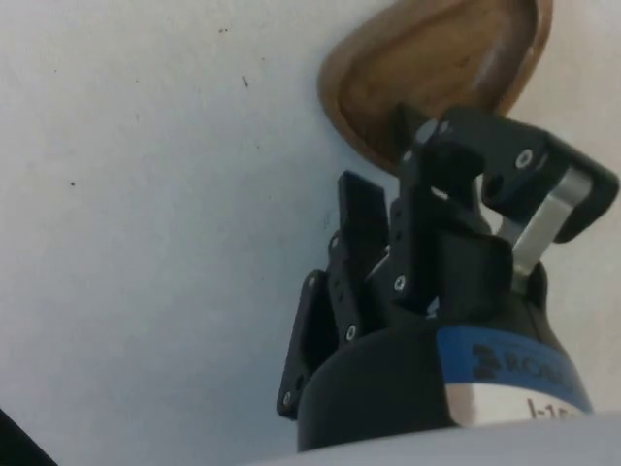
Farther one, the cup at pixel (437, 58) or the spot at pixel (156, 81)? The spot at pixel (156, 81).
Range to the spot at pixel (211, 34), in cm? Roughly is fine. 26cm.
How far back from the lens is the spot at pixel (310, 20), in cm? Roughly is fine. 25cm.
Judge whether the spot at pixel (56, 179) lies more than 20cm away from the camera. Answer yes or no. Yes.
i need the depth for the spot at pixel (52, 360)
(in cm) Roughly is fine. 42cm.
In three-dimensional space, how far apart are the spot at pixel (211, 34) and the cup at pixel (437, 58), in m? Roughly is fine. 0.10m.
